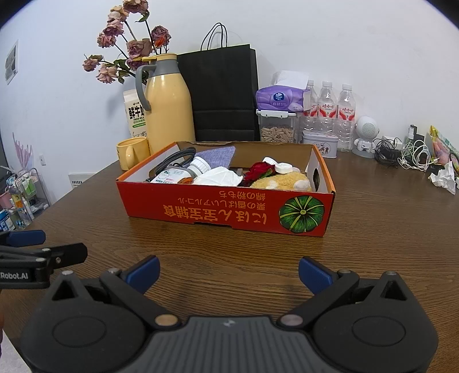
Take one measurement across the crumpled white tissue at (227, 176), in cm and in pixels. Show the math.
Physical span ≈ 7.2 cm
Opposite edges: (200, 175), (243, 177)
Apparent span = √((243 - 200)² + (177 - 175)²) = 43 px
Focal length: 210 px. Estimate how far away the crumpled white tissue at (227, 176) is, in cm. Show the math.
Depth = focal length · physical span / apparent span = 210 · 7.2 / 43 = 35.2 cm
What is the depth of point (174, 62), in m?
0.47
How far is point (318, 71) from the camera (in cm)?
54.4
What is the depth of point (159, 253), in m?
0.27
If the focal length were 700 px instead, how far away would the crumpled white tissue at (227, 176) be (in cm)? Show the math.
Depth = focal length · physical span / apparent span = 700 · 7.2 / 43 = 117.2 cm
